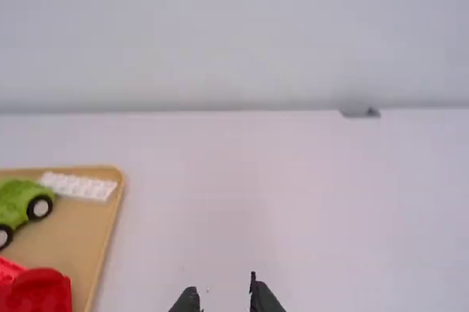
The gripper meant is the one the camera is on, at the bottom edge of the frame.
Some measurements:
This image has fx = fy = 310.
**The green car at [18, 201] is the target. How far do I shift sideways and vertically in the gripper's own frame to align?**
Move 211 mm left and 76 mm down.

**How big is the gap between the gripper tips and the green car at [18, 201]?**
About 304 mm from the green car at [18, 201].

